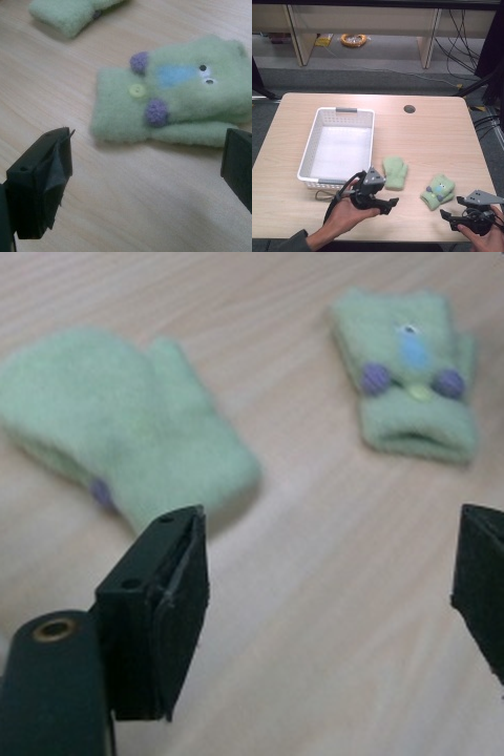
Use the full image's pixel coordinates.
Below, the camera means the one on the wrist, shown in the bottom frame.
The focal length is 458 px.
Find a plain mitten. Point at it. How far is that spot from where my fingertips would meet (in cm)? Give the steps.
Where the fingertips would meet: at (337, 534), depth: about 11.4 cm
Plain mitten: at (120, 441), depth: about 19.4 cm
Ahead = object depth - fingertip depth = 19.4 - 11.4 = 8.0 cm
Right of the fingertips: about -8.5 cm
Down from the fingertips: about -3.4 cm
Distance = sqrt(ahead^2 + right^2 + down^2) = sqrt(8.0^2 + (-8.5)^2 + (-3.4)^2) = 12.2 cm
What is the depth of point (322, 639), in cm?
17.9
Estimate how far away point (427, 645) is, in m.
0.185
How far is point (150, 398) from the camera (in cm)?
20.9
